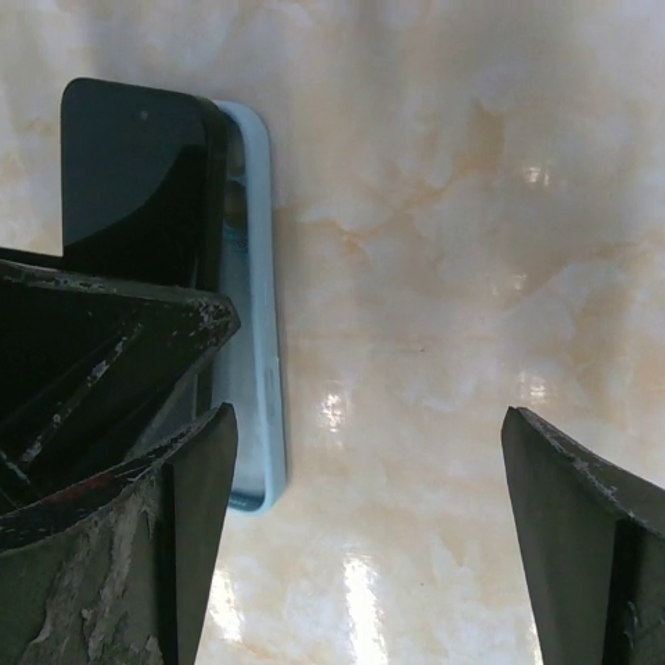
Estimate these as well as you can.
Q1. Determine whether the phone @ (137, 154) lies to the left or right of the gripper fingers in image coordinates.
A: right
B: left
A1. B

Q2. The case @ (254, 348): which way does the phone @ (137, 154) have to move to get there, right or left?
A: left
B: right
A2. B

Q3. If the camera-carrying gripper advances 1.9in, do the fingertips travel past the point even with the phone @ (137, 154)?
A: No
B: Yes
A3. A

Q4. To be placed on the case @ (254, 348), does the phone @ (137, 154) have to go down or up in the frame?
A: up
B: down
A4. B

